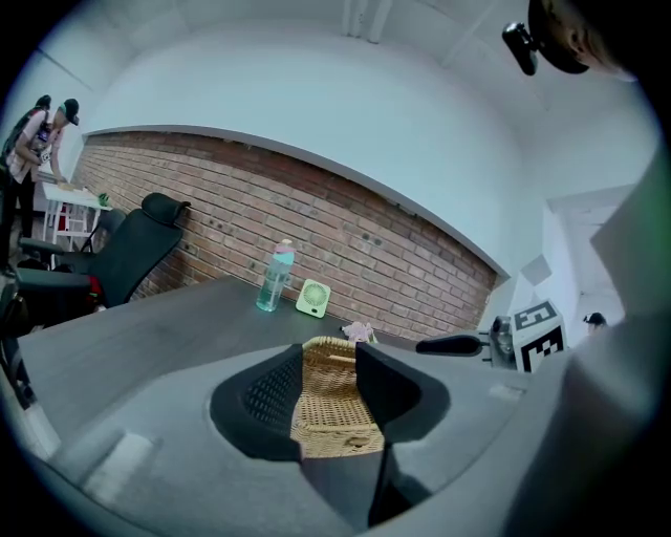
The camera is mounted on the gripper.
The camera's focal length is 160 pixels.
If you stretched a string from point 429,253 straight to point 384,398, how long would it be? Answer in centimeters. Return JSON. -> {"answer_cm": 95.0}
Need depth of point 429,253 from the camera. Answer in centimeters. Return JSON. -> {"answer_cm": 84.9}
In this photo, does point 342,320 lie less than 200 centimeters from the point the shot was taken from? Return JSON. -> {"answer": true}
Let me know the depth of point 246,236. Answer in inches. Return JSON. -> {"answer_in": 29.2}
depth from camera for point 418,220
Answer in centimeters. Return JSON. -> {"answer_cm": 82.7}
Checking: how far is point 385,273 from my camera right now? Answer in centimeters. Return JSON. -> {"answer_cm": 82.8}
